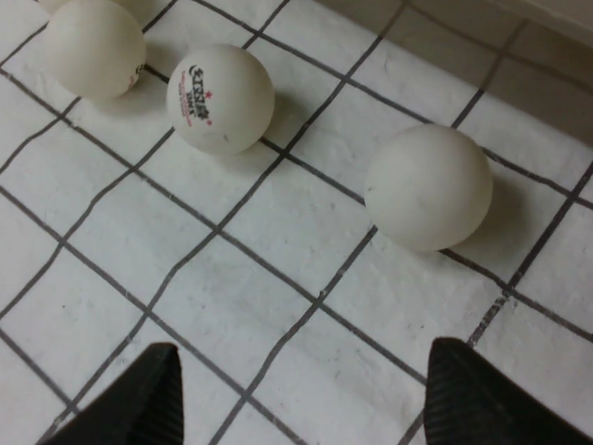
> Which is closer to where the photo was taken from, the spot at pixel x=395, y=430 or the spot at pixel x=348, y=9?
spot at pixel x=395, y=430
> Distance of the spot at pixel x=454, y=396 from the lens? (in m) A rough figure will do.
0.10
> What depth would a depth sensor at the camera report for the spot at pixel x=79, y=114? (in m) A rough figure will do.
0.27
